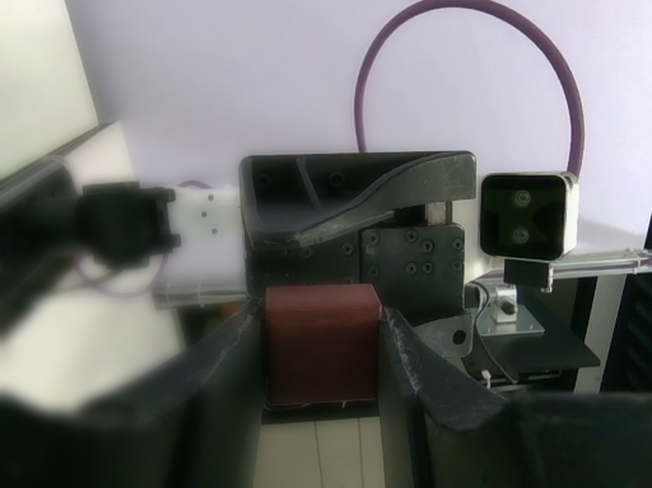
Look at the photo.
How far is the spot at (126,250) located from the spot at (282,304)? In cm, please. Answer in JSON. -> {"answer_cm": 40.3}
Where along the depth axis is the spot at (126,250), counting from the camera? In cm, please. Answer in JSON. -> {"answer_cm": 48.7}
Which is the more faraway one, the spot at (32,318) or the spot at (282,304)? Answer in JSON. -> {"answer": "spot at (32,318)"}
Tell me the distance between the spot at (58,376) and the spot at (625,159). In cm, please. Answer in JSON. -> {"answer_cm": 86.5}
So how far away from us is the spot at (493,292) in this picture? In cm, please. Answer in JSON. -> {"answer_cm": 85.2}
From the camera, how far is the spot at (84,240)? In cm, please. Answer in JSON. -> {"answer_cm": 50.4}
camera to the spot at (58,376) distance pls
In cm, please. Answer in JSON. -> {"answer_cm": 56.2}
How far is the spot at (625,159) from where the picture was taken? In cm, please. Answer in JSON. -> {"answer_cm": 78.9}
